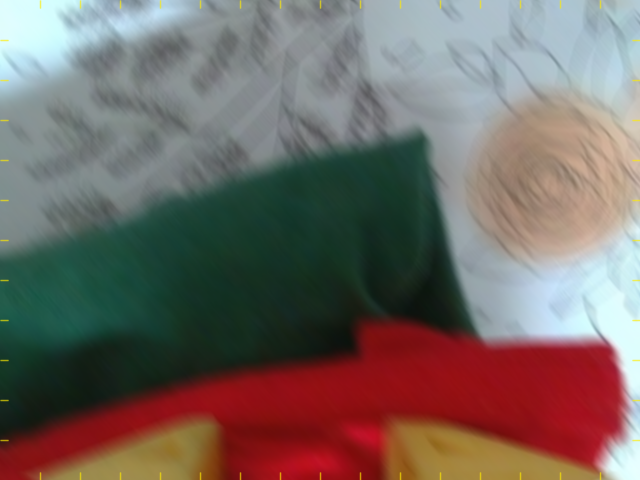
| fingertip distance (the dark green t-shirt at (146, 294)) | 5 centimeters. |
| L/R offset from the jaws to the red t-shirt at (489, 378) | Right: 3 centimeters. |
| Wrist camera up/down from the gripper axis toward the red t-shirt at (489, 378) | Up. |
